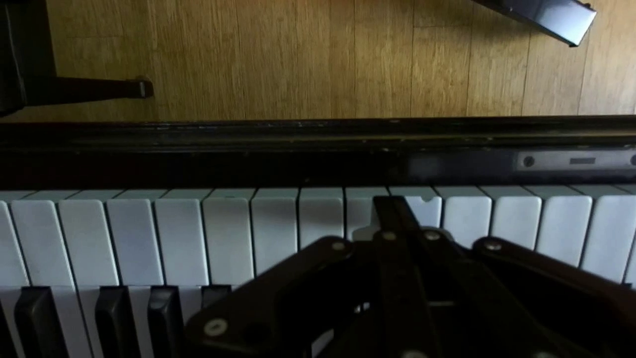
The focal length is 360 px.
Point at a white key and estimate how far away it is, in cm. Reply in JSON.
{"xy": [467, 202], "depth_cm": 17.4}
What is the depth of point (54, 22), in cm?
88.2
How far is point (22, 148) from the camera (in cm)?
19.5
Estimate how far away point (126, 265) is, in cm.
18.7
